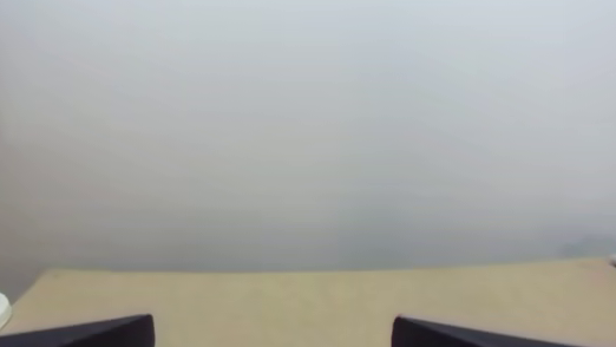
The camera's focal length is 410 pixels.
i need the depth for point 430,13
Round it.
=> 68 cm
Tell me how far it is between point 229,246 and point 473,53. Round it.
=> 57 cm
I'd like to know how much farther point 473,53 is than point 104,12 from where the camera is. Round it.
=> 12 cm
